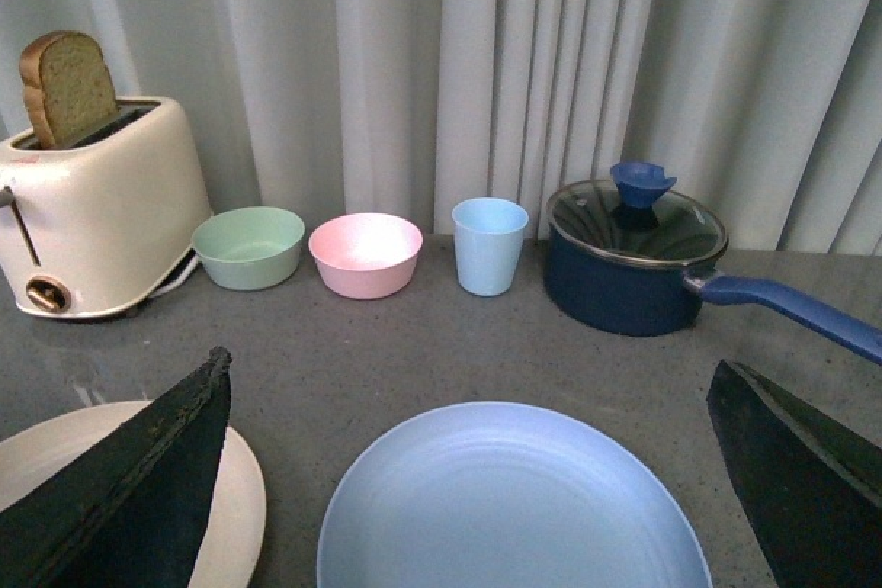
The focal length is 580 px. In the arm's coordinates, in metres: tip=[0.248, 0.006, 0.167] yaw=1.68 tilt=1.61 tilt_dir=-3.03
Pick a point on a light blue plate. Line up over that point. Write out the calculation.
Light blue plate: pixel (493, 494)
Spot straight below the gripper: below the image
Error right in the image ≈ 0.035 m
Error up in the image ≈ 0.188 m
Image right, in the arm's axes = (cos(yaw), sin(yaw)) = (cos(1.68), sin(1.68)) = (-0.109, 0.994)
Image up, in the arm's axes = (-sin(yaw), cos(yaw)) = (-0.994, -0.109)
Move = error right × image right + error up × image up = 0.035 × (-0.109, 0.994) + 0.188 × (-0.994, -0.109) = (-0.191, 0.014) m
Goal = tip + move = (0.248, 0.006) + (-0.191, 0.014) = (0.057, 0.020) m
Distance to move = √((-0.191)² + 0.014²) = 0.192 m
Lined up before the move (within 0.02 m)? 0.192 ≥ 0.02, so no
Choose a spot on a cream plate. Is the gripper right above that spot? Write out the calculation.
Cream plate: pixel (5, 472)
Spot straight below the gripper: below the image
Error right in the image ≈ -0.290 m
Error up in the image ≈ 0.187 m
Image right, in the arm's axes = (cos(yaw), sin(yaw)) = (cos(1.68), sin(1.68)) = (-0.109, 0.994)
Image up, in the arm's axes = (-sin(yaw), cos(yaw)) = (-0.994, -0.109)
Move = error right × image right + error up × image up = -0.290 × (-0.109, 0.994) + 0.187 × (-0.994, -0.109) = (-0.154, -0.309) m
Goal = tip + move = (0.248, 0.006) + (-0.154, -0.309) = (0.094, -0.303) m
Distance to move = √((-0.154)² + (-0.309)²) = 0.345 m
Lined up (within 0.02 m)? 0.345 ≥ 0.02, so no
